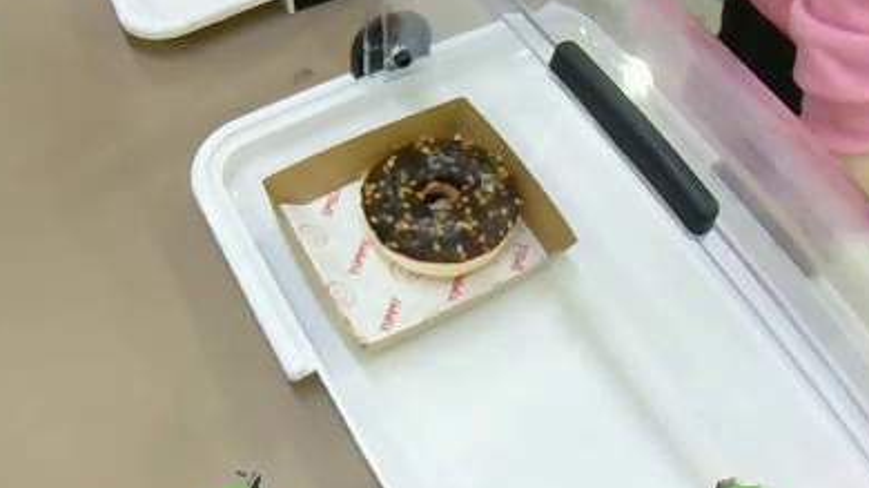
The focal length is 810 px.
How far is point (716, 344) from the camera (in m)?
0.468
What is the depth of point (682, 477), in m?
0.425
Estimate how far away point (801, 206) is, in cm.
30.0
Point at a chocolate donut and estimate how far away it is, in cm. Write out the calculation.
Location: (440, 201)
Endpoints: (374, 239), (510, 172)
Apparent span = √((510 - 374)² + (239 - 172)²) = 152 px
Real span ≈ 9.2 cm
Depth = focal length × real span / apparent span = 810 × 9.2 / 152 = 49.0 cm
